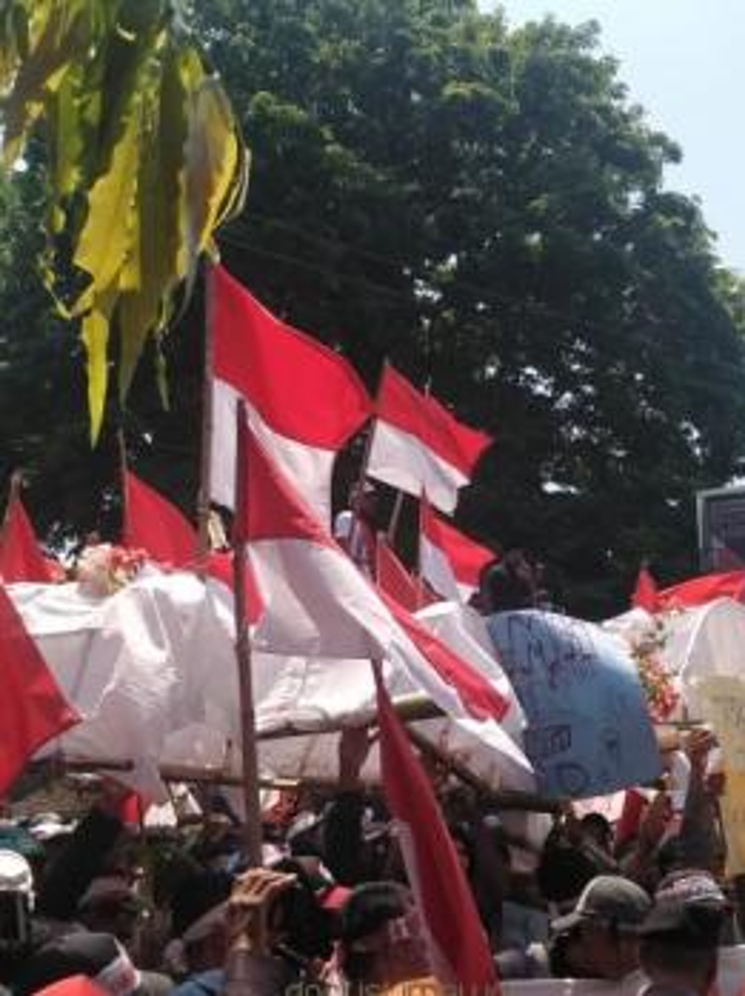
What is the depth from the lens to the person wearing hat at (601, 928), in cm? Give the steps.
Edges: (601, 874), (602, 981)
Real span across the view ≈ 29.9 cm
Span in pixels = √((602 − 601)² + (981 − 874)²) = 107 px
Focal length ≈ 1720 px
Distance = focal length × real span ÷ span in pixels = 1720 × 29.9 ÷ 107 = 480.6 cm
